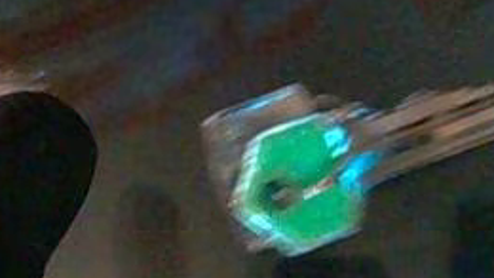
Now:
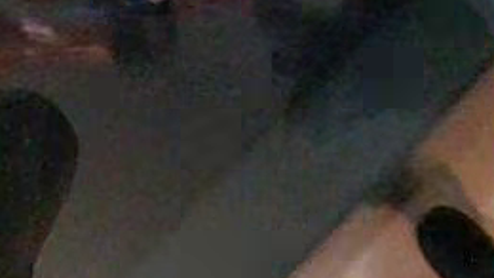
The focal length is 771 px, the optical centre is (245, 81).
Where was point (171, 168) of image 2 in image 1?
out of view
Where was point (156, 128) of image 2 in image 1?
out of view
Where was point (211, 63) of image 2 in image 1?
out of view
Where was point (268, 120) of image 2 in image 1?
out of view
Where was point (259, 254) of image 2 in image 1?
out of view
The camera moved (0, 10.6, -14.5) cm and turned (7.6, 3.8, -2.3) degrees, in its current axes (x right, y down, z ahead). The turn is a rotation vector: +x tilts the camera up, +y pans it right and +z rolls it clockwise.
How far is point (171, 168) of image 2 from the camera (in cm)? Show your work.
In image 1: out of view, so can't triangulate
Depth by eye ≈ 25.8 cm
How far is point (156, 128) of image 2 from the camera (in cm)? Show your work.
In image 1: out of view, so can't triangulate
Depth by eye ≈ 26.2 cm
